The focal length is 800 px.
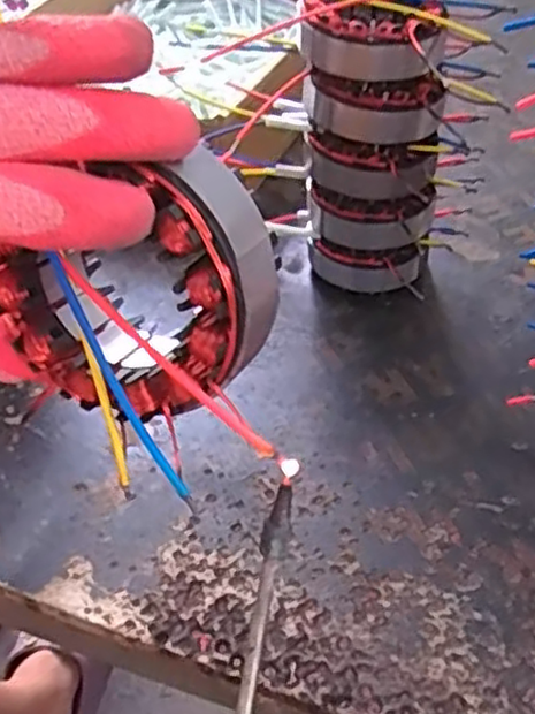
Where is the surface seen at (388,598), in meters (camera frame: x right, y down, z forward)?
(0.063, 0.125, 0.409)

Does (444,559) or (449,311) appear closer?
(444,559)

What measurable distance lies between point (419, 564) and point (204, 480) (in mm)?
133

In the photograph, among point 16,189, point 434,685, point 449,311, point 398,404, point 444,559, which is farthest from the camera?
point 449,311

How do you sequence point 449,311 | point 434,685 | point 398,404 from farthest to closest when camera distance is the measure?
point 449,311
point 398,404
point 434,685

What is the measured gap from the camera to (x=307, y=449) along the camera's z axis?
47.7cm

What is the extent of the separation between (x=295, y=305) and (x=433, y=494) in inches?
7.11

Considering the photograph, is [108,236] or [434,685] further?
[434,685]

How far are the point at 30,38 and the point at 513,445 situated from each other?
0.37 metres

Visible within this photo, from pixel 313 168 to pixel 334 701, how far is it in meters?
0.32

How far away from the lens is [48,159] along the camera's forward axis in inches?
7.89

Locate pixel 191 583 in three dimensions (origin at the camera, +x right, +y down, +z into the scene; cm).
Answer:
(-4.0, 12.0, 42.4)

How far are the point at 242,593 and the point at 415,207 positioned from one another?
10.43 inches

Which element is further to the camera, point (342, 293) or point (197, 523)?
point (342, 293)

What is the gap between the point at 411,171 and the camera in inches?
19.56

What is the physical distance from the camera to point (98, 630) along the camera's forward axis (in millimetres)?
413

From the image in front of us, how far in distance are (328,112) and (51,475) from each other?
27.1 centimetres

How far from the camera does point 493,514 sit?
1.439ft

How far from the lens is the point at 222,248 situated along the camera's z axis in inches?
8.58

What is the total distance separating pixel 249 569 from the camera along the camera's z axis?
1.401 ft

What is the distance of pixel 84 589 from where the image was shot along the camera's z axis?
0.42 meters

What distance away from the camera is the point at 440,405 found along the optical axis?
1.625 ft

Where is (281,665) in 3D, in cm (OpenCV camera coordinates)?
(0.7, 15.1, 38.9)
